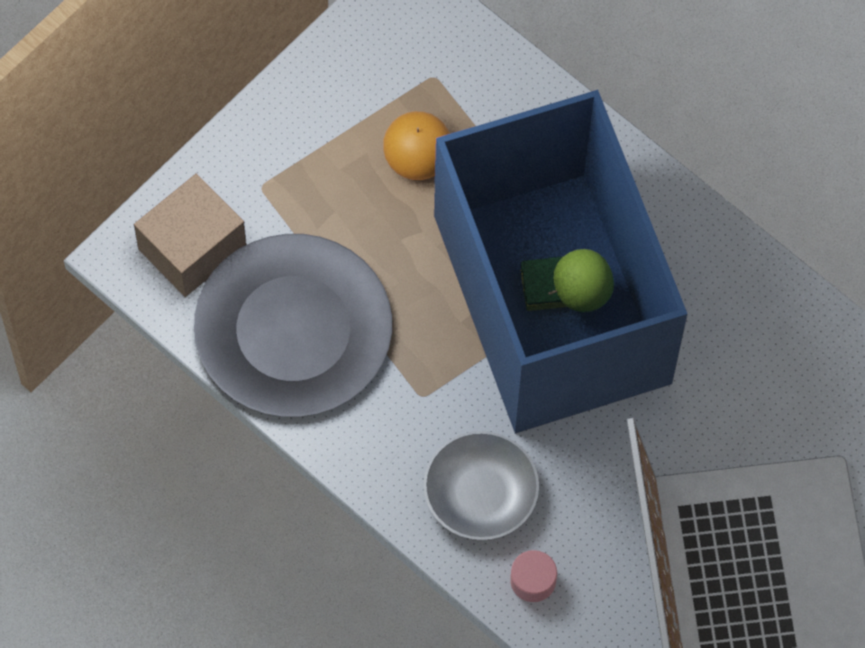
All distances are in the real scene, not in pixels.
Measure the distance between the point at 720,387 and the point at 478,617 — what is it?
1.349ft

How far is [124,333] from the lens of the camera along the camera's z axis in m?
4.612

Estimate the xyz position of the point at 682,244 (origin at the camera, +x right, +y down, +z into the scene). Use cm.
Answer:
(30.5, -9.7, 393.0)

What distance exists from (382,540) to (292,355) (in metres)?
0.254

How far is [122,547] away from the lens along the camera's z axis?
4.489m

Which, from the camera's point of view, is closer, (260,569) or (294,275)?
(294,275)

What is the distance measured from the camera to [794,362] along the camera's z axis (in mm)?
3872

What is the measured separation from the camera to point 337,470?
3.813 m

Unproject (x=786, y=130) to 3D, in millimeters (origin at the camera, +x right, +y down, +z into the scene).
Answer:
(522, -285, 4747)

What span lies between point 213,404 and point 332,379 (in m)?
0.752

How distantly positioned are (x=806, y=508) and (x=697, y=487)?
13.0 centimetres

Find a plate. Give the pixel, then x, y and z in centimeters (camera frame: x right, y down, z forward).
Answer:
[293,325], at (-16.8, 0.2, 387.8)

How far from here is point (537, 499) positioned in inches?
149.67

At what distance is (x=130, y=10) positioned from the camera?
12.976 feet

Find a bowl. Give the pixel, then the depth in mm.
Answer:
(481, 485), 3803 mm

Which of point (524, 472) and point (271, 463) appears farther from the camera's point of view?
point (271, 463)

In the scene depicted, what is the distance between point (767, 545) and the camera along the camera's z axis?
12.365 feet

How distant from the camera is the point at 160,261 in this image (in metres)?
3.867

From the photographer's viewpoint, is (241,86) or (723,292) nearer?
(723,292)
